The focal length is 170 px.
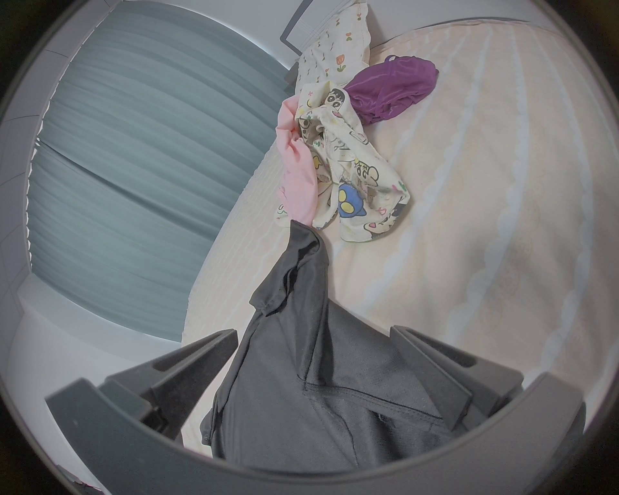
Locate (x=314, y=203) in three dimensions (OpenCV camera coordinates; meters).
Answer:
(0.008, -0.060, 0.224)

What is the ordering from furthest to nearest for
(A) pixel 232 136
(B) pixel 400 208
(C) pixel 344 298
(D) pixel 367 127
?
1. (A) pixel 232 136
2. (D) pixel 367 127
3. (C) pixel 344 298
4. (B) pixel 400 208

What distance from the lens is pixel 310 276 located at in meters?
0.187

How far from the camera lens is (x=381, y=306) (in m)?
0.139

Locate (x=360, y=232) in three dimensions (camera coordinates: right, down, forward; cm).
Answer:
(5.1, -1.5, 16.0)

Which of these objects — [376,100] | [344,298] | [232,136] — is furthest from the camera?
[232,136]

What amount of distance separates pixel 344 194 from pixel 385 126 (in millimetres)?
191

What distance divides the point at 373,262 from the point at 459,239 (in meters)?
0.082

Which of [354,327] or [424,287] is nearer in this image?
[424,287]

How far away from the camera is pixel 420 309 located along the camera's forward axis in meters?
0.114

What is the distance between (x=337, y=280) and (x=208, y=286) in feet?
2.415

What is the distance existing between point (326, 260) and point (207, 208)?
146.4cm

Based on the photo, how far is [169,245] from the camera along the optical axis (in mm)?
1266

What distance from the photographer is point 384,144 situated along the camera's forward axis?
0.714ft

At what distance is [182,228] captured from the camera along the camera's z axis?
126.3cm

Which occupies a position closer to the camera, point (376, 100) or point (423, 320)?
point (423, 320)

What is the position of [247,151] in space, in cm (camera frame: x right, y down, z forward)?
(-51.4, -79.9, 122.5)

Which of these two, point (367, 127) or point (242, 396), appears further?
point (367, 127)

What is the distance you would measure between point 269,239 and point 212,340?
309mm

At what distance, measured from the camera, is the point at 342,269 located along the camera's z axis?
187 millimetres

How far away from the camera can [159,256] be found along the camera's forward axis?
1.257 m

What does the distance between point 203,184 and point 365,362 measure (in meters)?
1.541

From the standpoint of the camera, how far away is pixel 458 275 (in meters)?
0.101
